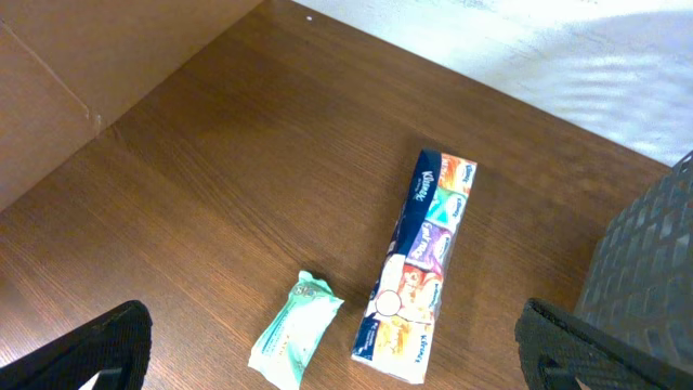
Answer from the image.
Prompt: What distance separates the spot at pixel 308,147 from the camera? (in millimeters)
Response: 532

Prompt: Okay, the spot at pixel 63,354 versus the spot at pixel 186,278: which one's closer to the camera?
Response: spot at pixel 63,354

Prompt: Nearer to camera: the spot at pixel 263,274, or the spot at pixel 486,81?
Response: spot at pixel 263,274

